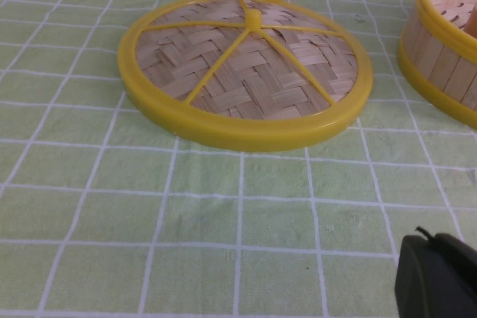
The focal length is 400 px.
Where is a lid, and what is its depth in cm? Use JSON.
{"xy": [248, 74], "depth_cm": 30.7}
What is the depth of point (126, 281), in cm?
21.5
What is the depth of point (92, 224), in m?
0.237
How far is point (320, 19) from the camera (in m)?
0.406
